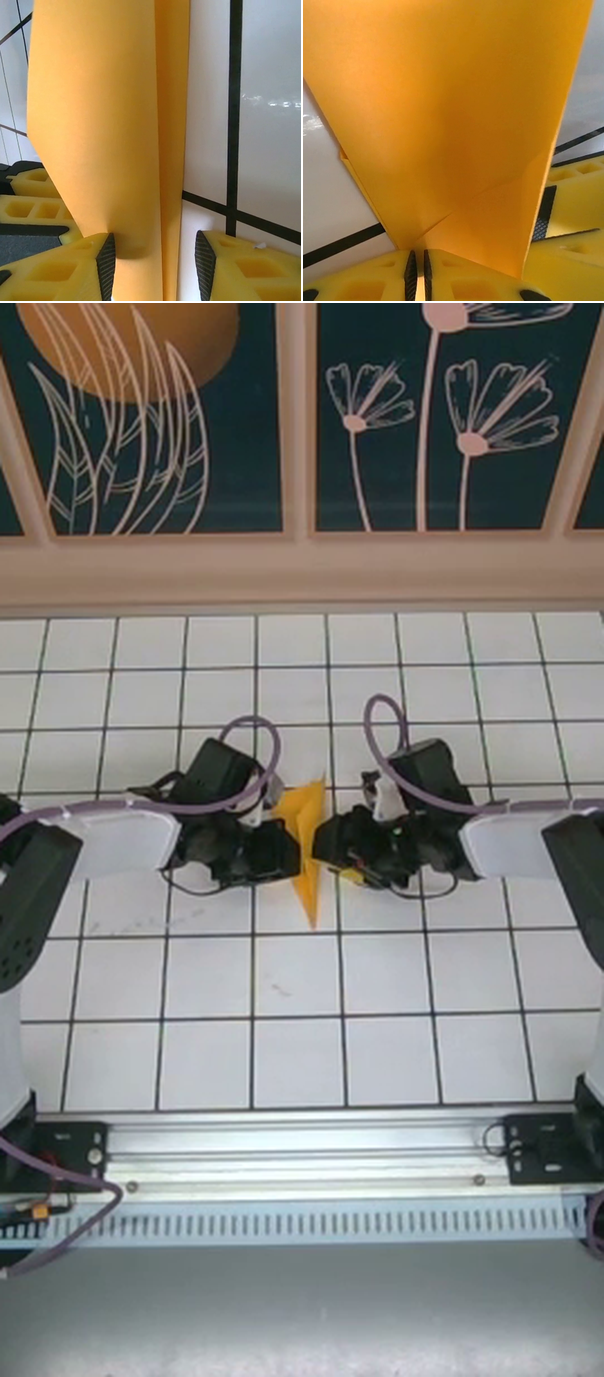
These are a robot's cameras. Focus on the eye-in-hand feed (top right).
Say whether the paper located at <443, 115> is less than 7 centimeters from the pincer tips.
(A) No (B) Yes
B
